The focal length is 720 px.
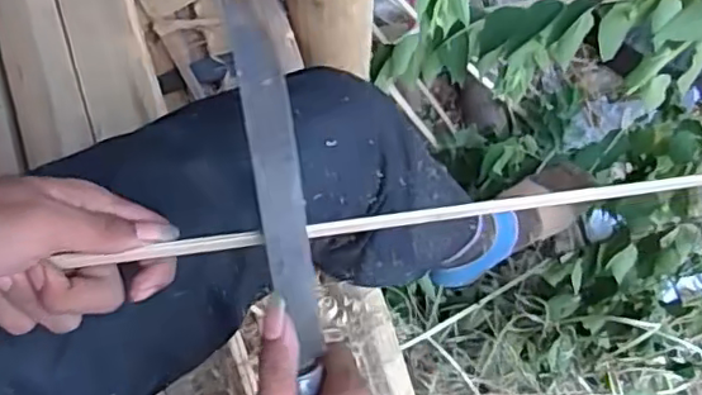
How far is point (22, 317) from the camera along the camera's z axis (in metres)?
0.342

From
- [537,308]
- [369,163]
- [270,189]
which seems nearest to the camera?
[270,189]

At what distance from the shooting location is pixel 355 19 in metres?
0.629

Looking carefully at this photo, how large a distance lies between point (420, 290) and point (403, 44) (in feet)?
1.415

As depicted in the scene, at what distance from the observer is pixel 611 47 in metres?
0.780

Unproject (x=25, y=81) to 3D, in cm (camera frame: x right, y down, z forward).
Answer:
(-24.5, -8.7, 53.8)

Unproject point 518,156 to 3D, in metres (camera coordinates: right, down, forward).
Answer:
(0.234, -0.057, 1.003)

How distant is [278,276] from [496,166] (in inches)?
27.13

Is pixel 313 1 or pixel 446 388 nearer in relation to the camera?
pixel 313 1

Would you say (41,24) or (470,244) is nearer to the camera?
(41,24)

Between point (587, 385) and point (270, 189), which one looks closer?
point (270, 189)

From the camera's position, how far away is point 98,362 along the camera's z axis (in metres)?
0.391

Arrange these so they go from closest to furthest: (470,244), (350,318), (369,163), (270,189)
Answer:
(270,189)
(369,163)
(350,318)
(470,244)

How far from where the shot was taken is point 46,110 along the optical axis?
0.528m

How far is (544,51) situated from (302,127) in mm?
461

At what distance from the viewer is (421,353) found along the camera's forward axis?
3.507ft

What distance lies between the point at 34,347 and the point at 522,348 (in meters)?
0.836

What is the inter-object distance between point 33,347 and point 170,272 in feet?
0.301

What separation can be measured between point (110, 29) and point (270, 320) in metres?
0.316

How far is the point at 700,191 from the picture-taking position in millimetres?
743

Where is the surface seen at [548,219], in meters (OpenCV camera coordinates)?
(0.232, 0.026, 0.844)

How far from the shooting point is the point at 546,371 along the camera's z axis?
1073mm

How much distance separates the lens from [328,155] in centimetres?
43.6
